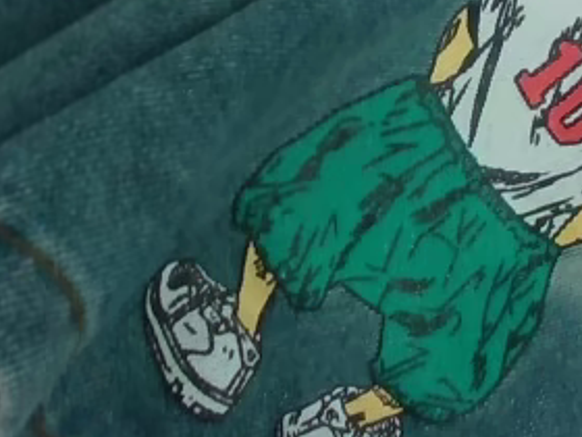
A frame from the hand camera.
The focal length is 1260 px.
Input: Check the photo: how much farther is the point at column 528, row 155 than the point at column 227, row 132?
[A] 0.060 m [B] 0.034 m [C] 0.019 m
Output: [A]
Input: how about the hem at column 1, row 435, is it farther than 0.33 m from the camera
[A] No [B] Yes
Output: [A]
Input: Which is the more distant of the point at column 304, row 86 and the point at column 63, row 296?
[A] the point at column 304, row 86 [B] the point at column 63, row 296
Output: [A]
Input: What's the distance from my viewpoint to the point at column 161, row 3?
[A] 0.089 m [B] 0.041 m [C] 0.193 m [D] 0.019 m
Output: [C]
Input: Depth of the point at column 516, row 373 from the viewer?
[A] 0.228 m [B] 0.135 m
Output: [A]
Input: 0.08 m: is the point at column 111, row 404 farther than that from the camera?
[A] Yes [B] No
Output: [A]
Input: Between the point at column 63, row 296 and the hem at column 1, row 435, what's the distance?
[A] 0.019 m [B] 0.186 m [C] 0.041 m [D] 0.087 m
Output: [A]
